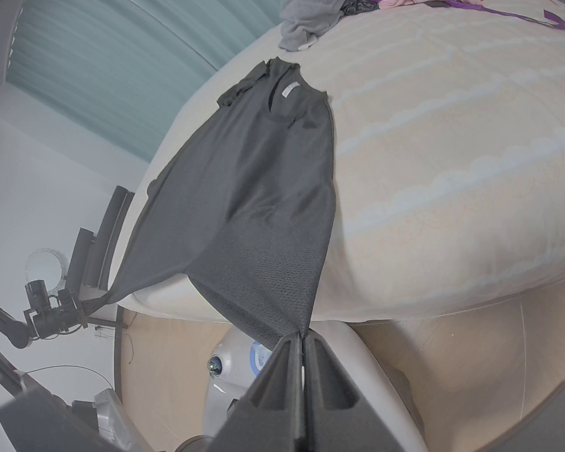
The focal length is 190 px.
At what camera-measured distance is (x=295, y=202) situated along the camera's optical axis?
159 mm

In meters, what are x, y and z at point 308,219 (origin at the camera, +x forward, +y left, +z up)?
(0.145, -0.020, 0.005)

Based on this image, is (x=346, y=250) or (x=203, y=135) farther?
(x=203, y=135)

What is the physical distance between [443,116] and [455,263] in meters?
0.118

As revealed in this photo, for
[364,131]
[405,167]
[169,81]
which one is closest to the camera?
[405,167]

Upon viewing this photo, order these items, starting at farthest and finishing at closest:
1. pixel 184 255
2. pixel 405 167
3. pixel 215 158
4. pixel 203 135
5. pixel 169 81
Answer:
pixel 169 81 → pixel 203 135 → pixel 215 158 → pixel 184 255 → pixel 405 167

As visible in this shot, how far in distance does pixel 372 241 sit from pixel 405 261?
2.5cm

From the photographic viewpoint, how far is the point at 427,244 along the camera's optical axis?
99 millimetres

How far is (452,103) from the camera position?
108 mm

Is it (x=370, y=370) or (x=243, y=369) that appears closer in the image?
(x=370, y=370)

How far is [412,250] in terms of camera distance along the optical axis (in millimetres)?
104

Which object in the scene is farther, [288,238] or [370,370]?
[370,370]

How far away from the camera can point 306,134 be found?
0.200m

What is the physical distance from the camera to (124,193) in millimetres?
1928

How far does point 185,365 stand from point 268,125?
3.845 ft

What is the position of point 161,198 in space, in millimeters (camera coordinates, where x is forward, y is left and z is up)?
(450, 311, 74)

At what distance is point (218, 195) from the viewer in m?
0.251

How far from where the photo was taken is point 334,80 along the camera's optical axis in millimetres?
216

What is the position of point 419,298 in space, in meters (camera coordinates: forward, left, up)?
(0.113, -0.099, -0.052)

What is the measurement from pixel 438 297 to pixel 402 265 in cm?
4.6

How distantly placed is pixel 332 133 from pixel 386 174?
0.255 ft

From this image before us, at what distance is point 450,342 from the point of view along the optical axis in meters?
0.298

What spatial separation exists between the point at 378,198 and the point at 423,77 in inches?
6.03
